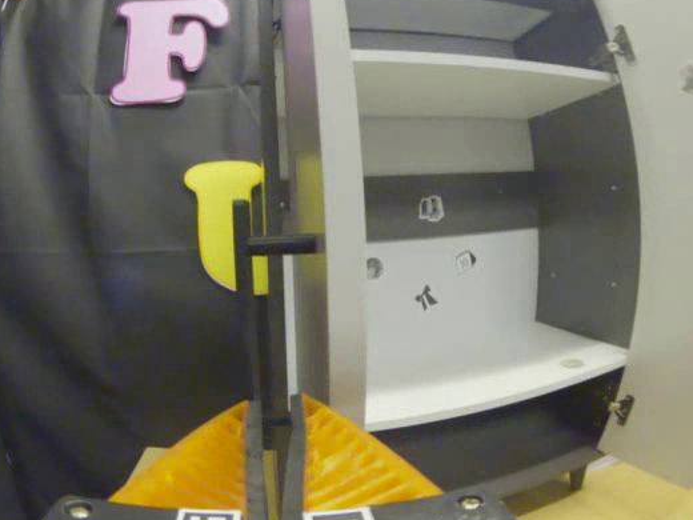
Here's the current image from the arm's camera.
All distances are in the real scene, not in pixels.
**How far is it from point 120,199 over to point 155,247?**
Taking depth into account, point 120,199 and point 155,247 are 6 centimetres apart.

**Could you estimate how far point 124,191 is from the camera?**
The distance from the camera to point 124,191 is 35 centimetres.

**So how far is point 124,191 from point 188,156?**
Between point 124,191 and point 188,156, the distance is 7 centimetres.

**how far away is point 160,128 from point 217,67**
The Euclidean distance from point 217,67 to point 160,128 measures 9 centimetres.

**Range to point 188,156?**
The distance from the camera to point 188,156 is 36 centimetres.

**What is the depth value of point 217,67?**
The camera is separated from point 217,67 by 35 centimetres.

